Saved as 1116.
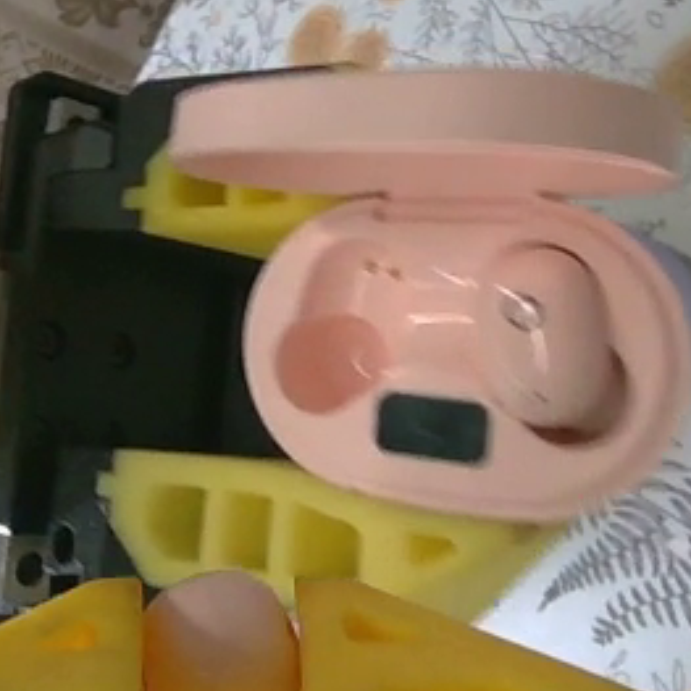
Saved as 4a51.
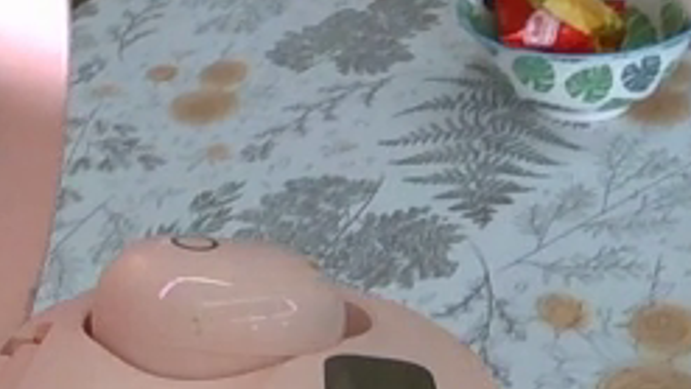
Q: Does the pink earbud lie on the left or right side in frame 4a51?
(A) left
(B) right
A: A
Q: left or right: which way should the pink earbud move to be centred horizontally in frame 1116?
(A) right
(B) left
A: B
